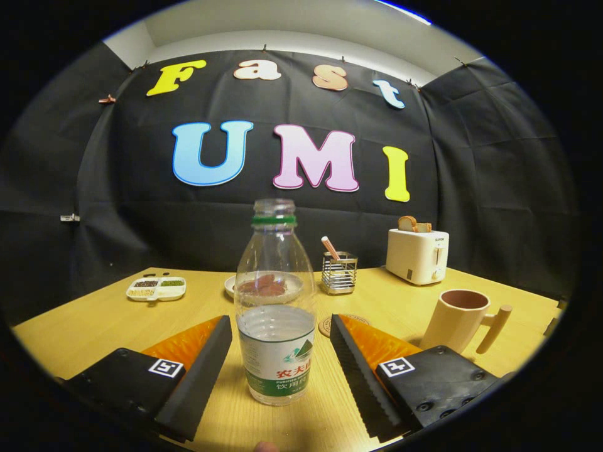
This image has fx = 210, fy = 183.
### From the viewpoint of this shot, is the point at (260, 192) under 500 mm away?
Nope.

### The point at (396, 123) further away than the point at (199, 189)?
Yep.

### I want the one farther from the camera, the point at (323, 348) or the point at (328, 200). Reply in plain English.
The point at (328, 200) is further away.

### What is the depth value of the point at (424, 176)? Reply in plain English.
That's 923 mm.

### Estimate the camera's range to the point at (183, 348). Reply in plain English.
About 80 mm.

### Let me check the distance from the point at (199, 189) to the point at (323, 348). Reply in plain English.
653 mm or so.

